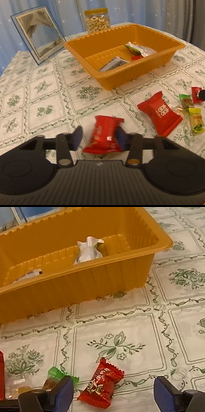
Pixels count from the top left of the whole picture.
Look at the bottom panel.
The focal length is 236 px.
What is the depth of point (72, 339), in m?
0.238
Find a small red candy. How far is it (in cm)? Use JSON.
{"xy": [101, 384], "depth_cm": 17.5}
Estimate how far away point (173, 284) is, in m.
0.271
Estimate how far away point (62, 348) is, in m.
0.232
